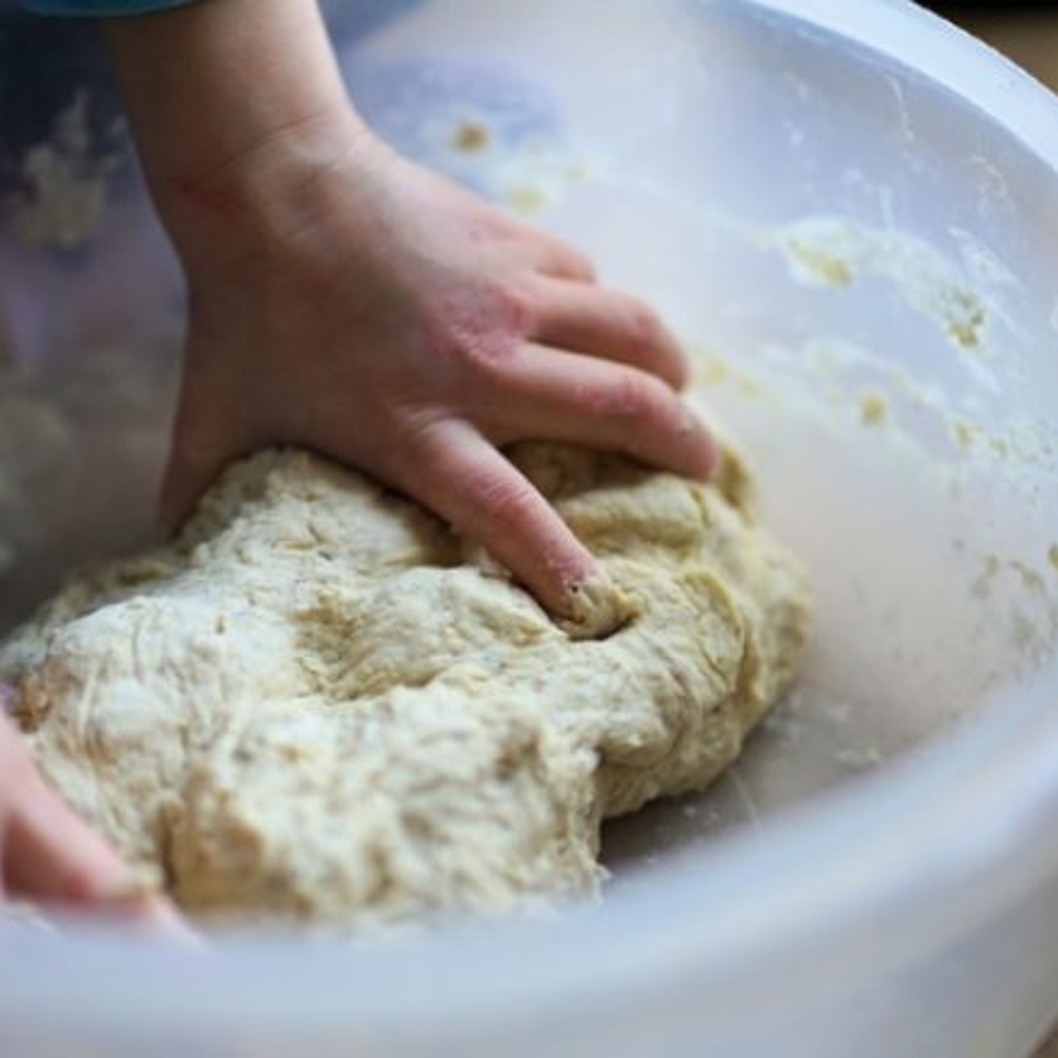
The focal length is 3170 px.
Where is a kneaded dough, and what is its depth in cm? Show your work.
Location: (404, 692)
Edge pixels: (27, 735), (803, 634)
Size in the image = sqrt((803 - 27)^2 + (735 - 634)^2) = 783 px
Physical size ≈ 16.5 cm
Distance = focal length * physical size / size in the image = 3170 * 16.5 / 783 = 66.8 cm
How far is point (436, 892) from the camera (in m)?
0.61
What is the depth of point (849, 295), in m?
0.78
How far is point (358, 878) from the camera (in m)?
0.61
